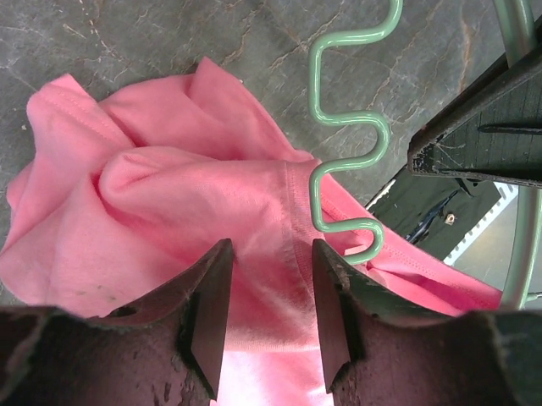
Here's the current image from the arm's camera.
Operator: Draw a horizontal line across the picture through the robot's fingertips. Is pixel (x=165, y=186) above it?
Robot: yes
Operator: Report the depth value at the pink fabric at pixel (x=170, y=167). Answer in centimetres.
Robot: 15.2
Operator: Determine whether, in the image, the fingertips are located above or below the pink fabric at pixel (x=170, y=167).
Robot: below
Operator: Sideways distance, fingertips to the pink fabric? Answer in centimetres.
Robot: left by 4.6
